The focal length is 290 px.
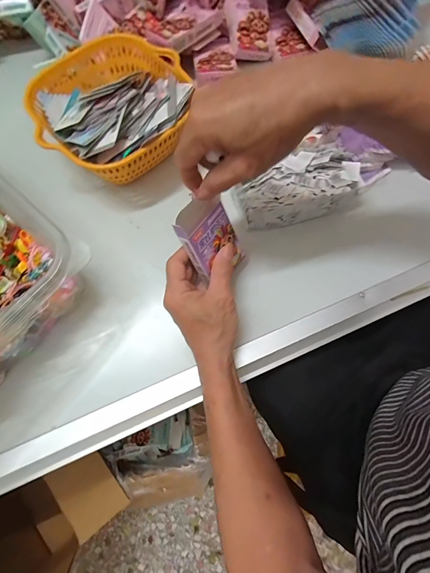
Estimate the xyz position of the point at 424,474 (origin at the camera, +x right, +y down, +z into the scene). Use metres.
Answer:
(0.177, 0.159, 0.245)

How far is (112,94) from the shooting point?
0.380 m

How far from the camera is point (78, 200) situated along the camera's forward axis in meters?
0.421

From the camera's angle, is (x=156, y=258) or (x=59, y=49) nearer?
(x=156, y=258)

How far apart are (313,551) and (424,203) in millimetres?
470

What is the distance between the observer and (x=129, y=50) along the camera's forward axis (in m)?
0.430

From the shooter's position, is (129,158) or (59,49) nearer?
(129,158)

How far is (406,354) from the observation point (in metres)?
0.433

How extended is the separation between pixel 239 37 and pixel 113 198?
1.131 ft

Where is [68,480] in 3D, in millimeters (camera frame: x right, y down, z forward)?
(-342, 453, 676)

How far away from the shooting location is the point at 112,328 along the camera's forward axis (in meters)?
0.389

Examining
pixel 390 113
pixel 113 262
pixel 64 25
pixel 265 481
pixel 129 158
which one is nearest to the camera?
pixel 390 113

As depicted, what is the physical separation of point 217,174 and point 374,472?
0.308 meters

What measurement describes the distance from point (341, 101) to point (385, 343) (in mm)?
371

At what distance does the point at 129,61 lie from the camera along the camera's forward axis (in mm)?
439

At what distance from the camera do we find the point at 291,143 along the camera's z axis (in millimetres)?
222

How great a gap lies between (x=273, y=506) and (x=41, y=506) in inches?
39.76

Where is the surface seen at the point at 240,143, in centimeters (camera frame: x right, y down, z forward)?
(1.9, -10.7, 21.7)

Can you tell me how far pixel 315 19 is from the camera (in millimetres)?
472

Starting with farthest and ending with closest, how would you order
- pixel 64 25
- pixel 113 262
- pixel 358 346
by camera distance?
pixel 64 25, pixel 358 346, pixel 113 262

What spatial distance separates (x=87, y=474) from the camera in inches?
27.48

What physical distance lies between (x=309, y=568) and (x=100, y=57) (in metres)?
0.667

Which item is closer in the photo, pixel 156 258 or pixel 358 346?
pixel 156 258
